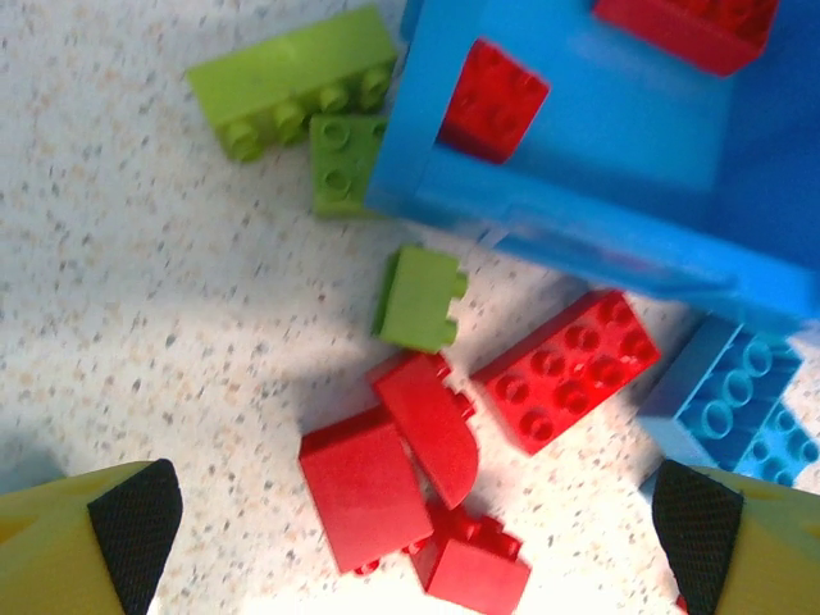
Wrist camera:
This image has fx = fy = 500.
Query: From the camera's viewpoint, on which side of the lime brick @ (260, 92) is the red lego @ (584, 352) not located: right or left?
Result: left
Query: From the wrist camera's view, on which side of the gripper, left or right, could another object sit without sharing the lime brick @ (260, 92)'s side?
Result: right
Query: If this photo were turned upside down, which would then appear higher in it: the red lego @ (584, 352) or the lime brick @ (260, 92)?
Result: the red lego
